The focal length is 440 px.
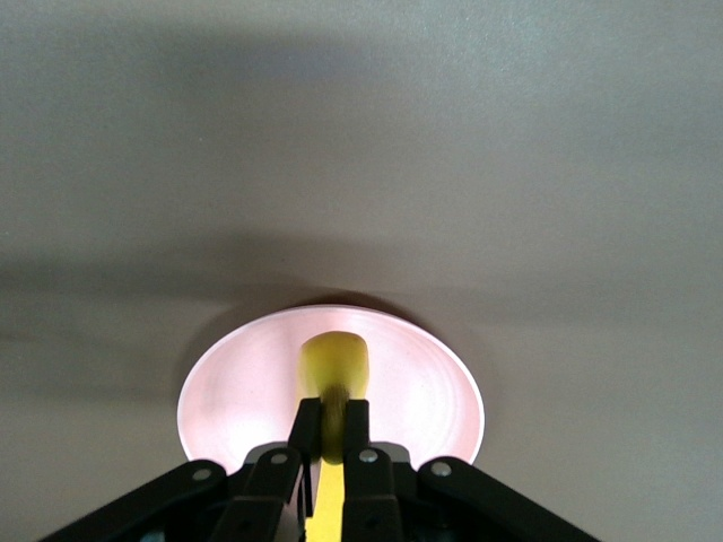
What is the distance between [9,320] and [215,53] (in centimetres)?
21.0

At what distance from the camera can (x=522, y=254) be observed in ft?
0.839

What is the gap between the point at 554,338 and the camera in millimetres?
281

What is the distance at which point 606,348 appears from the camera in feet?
0.936

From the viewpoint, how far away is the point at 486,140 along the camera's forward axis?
0.746 feet

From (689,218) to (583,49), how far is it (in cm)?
11.7

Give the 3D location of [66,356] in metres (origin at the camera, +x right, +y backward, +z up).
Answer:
(-0.194, -0.282, -0.054)

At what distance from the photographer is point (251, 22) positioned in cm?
20.3

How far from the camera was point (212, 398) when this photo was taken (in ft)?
0.918

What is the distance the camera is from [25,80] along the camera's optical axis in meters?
0.212

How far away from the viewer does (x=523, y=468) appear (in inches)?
13.05

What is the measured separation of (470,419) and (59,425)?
0.287 m

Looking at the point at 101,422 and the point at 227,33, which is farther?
the point at 101,422

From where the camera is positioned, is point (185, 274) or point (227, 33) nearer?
point (227, 33)

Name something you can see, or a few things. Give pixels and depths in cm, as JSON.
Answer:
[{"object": "pink plate", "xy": [429, 396], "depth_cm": 28.8}, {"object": "banana", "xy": [332, 364], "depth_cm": 18.8}]

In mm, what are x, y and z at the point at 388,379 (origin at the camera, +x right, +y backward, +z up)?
(15, -284, -70)

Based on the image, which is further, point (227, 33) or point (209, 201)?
point (209, 201)

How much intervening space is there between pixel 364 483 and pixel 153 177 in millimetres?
199
